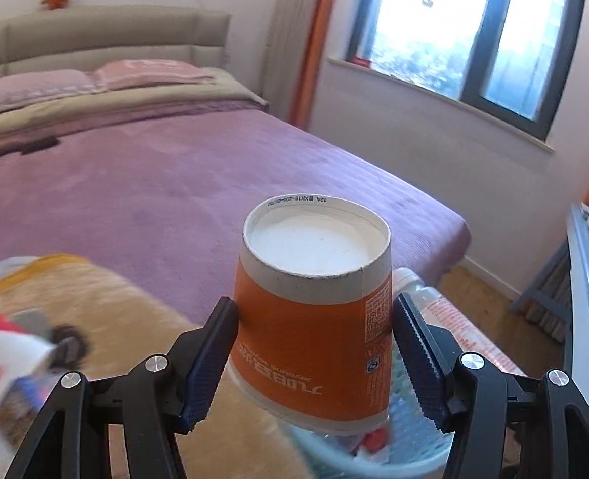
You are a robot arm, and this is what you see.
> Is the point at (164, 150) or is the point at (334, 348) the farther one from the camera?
the point at (164, 150)
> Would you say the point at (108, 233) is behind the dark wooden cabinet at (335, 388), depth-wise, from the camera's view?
I don't see any dark wooden cabinet in this image.
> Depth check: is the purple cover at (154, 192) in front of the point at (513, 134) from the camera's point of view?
yes
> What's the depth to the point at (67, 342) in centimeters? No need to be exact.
about 22 cm
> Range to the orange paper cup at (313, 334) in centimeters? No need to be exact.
about 10 cm
